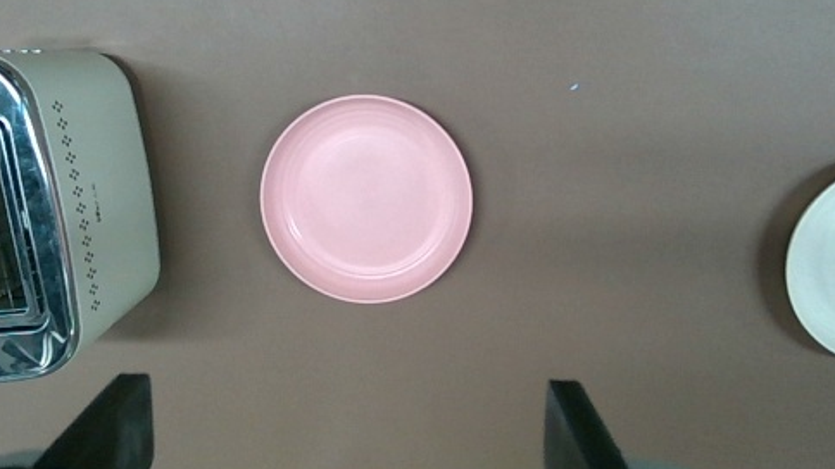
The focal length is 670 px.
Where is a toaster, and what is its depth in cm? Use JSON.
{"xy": [28, 135], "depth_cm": 47.6}
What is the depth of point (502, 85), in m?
0.62
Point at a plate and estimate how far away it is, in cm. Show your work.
Pixel: (364, 187)
Edge pixels: (261, 199), (471, 199)
Span in the image = 471 - 261 = 210 px
Physical span ≈ 20.0 cm
Distance from the camera = focal length * physical span / span in the image = 670 * 20.0 / 210 = 63.8 cm
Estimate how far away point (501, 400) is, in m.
0.67
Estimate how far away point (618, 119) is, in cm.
61.5
